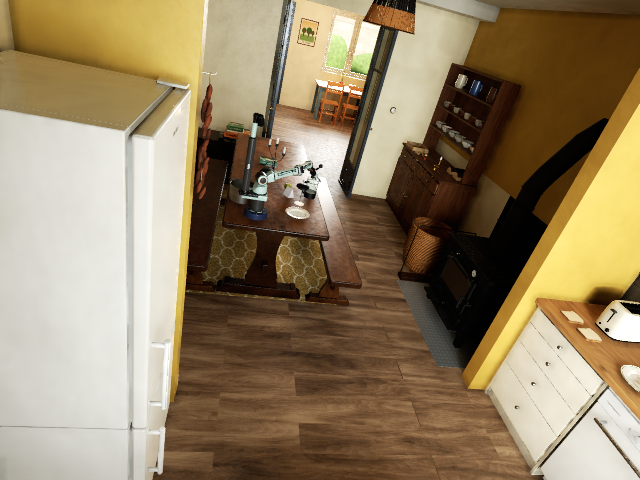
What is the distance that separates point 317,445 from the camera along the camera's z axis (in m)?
2.332

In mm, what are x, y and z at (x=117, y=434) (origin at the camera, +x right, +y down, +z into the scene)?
(-746, 716, 1479)

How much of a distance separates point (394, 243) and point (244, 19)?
307.7 cm

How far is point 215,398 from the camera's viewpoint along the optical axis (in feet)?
8.015

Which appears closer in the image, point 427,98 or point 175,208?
point 175,208

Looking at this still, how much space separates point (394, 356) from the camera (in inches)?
122.65

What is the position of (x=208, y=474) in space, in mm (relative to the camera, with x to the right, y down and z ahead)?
(-571, 1201, 2057)

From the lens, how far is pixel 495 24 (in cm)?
451.7

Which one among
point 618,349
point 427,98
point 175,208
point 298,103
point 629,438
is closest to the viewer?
point 175,208

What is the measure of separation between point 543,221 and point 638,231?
1036 mm

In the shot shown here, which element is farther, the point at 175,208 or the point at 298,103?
the point at 298,103

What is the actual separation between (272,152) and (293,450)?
113.50 inches

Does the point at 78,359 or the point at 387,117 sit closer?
the point at 78,359

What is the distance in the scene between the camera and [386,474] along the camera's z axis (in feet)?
7.468

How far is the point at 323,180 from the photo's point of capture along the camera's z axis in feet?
15.489

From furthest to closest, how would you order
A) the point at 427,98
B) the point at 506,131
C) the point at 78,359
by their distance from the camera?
the point at 427,98
the point at 506,131
the point at 78,359

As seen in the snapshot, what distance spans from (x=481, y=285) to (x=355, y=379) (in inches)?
47.74

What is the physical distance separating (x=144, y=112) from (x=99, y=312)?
59.5 cm

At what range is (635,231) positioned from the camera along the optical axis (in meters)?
2.403

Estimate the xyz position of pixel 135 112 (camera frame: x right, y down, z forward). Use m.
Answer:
(-0.489, -0.338, 1.065)

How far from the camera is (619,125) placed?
207.2 centimetres

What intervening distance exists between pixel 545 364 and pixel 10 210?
2.746 metres

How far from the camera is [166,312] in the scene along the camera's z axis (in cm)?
160.9
